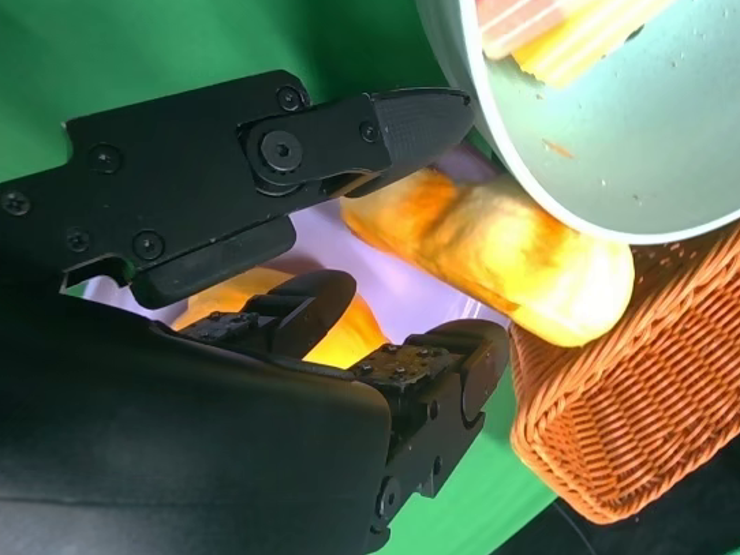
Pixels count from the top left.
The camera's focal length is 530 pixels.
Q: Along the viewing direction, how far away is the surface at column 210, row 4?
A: 16.6cm
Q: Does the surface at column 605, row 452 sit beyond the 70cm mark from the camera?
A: No
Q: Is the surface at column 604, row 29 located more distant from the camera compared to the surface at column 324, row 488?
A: Yes
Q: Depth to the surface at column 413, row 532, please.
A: 41.2cm
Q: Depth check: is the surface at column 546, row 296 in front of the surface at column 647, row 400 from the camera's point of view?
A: Yes
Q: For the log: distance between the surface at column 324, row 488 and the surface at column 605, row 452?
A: 34.2cm
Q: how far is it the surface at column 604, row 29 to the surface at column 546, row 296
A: 8.7cm
